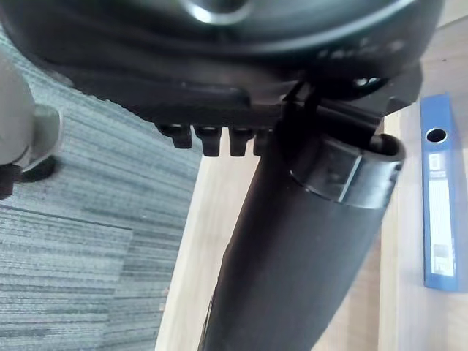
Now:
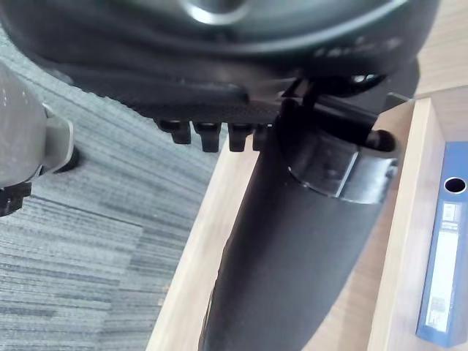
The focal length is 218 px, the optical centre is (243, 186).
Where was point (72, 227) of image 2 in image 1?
[55, 237]
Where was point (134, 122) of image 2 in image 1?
[109, 122]
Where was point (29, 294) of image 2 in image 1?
[17, 313]
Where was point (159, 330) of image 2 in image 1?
[163, 336]
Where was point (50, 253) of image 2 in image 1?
[34, 267]
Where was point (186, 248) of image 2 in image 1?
[181, 248]
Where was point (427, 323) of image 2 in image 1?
[433, 271]
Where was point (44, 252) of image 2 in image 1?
[28, 266]
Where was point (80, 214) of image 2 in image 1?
[62, 222]
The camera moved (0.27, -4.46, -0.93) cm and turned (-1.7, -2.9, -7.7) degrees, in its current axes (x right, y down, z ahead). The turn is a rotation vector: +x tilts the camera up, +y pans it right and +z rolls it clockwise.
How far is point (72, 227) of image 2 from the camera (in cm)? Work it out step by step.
Match in image 1: (55, 237)
Lens distortion: small
Without the rotation = (55, 237) rotated by (1.7, 2.9, 7.7) degrees = (70, 205)
Shift in y = 205 - 227 = -22 px
Pixels from centre = 205 - 186 = 19 px
Depth = (focal length * move down - pixels from centre * move ahead) / shift = (218 * (-4.46) - 19 * (-0.93)) / (-22) = (-972.28 - (-17.67)) / (-22) = -954.61 / (-22) = 43.4 cm
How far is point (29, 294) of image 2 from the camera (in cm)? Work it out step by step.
Match in image 1: (17, 313)
Lens distortion: too large to triangulate
Depth ~ 39.0 cm
